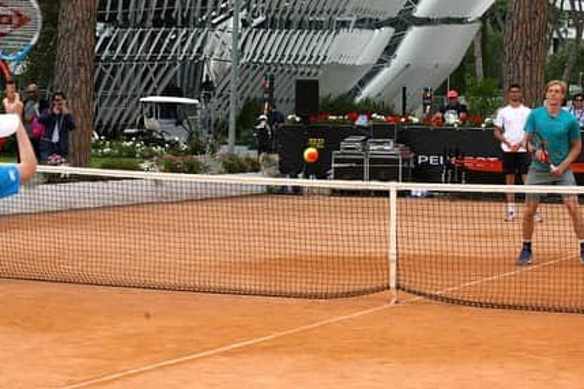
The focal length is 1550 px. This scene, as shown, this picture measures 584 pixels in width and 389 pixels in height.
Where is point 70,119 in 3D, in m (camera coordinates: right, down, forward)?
(-3.62, -1.23, 25.38)

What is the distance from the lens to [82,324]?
1107 centimetres

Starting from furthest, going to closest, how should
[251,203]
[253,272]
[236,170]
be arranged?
[236,170], [251,203], [253,272]

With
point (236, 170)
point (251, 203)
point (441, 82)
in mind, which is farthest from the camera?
point (441, 82)

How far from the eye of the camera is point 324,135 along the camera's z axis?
93.0ft

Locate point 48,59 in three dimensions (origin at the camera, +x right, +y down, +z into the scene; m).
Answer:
(-6.74, -3.75, 43.04)

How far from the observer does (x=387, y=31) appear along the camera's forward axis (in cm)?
6368

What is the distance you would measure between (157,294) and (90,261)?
8.79ft

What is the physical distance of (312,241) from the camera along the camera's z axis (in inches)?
699

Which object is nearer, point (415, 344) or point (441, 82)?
point (415, 344)

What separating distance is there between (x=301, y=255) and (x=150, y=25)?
3637 centimetres

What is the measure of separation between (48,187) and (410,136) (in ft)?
23.2

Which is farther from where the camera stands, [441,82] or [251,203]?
[441,82]

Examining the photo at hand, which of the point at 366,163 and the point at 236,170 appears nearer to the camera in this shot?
the point at 366,163

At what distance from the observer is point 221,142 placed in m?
45.8

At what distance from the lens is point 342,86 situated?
2457 inches

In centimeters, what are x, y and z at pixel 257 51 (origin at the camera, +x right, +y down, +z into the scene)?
(-119, -502, 5431)

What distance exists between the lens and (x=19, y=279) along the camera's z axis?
13.9m

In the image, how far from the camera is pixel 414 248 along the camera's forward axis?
1678 cm

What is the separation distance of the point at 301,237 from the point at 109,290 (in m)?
5.34

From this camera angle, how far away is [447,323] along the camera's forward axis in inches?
441

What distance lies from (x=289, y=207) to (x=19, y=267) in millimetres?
9264

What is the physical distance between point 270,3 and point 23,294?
42484 millimetres
